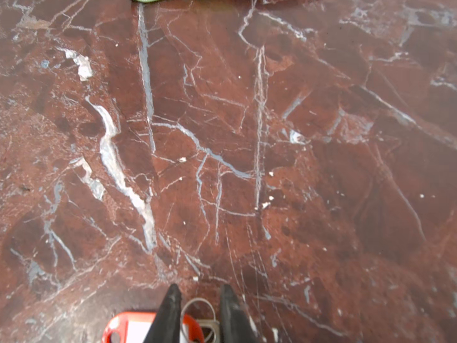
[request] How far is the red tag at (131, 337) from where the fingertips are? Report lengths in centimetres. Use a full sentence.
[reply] From the end effector fingertips to the red tag at (131, 337) it is 3.9 centimetres.
